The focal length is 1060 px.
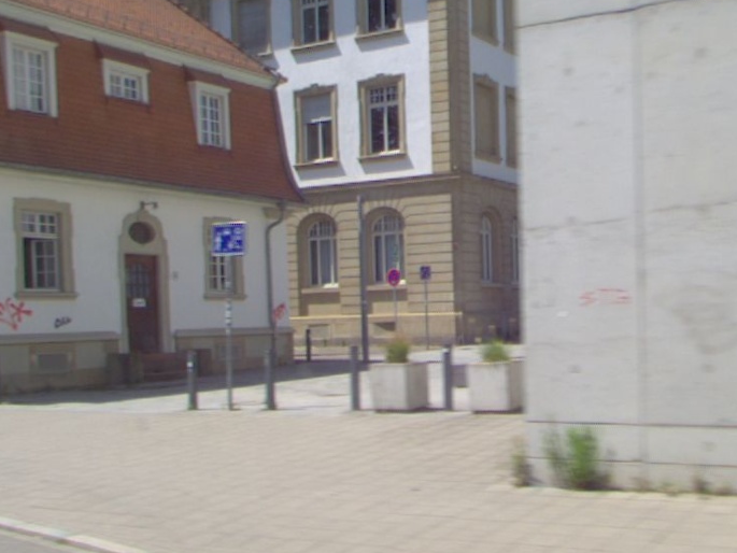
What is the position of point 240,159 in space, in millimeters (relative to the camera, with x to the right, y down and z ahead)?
(-3276, -2880, 28320)

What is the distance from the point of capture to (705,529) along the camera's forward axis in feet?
23.4

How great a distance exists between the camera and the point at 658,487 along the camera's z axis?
8367mm

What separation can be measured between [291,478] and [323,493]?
889 millimetres

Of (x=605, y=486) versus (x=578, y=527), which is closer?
(x=578, y=527)

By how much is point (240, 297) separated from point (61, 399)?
797 centimetres

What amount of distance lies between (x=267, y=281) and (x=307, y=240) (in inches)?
529

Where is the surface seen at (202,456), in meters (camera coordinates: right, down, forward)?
(-1.87, 1.98, 12.17)

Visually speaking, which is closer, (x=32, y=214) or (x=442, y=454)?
(x=442, y=454)

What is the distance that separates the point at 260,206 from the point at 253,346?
11.6 ft

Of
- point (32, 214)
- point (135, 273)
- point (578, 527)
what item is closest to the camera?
point (578, 527)

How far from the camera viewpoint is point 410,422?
13.8 metres

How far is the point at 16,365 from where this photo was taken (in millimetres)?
21911

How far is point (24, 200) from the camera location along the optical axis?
22.4 metres

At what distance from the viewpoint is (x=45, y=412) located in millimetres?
17731

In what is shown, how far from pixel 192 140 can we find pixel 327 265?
15644 mm

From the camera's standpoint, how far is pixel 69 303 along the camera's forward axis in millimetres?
23253

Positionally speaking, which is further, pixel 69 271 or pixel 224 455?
pixel 69 271

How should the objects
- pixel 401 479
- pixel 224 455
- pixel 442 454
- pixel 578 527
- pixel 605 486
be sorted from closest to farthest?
pixel 578 527 < pixel 605 486 < pixel 401 479 < pixel 442 454 < pixel 224 455

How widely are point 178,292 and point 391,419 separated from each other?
12786 mm

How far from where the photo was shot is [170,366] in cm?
2481

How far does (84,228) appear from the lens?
23.7 metres

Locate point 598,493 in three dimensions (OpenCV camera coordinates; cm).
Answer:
(192, 174, 857)
